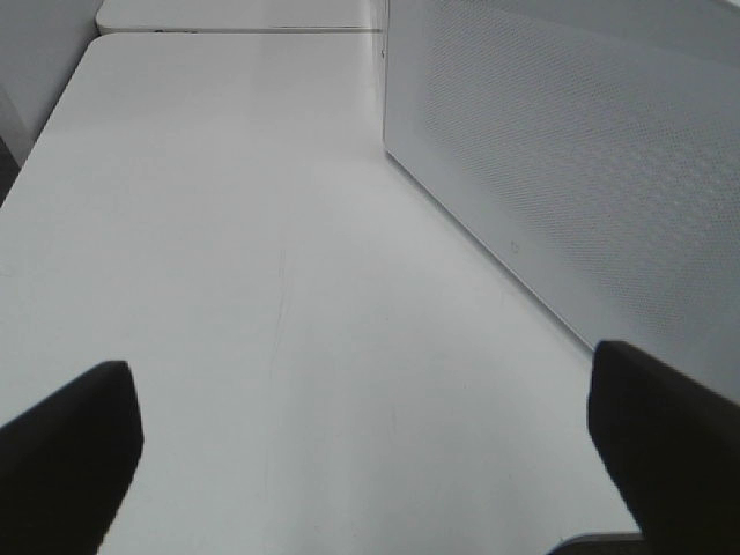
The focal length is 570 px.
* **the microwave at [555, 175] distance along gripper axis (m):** 0.254
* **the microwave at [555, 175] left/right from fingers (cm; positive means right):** +12.3
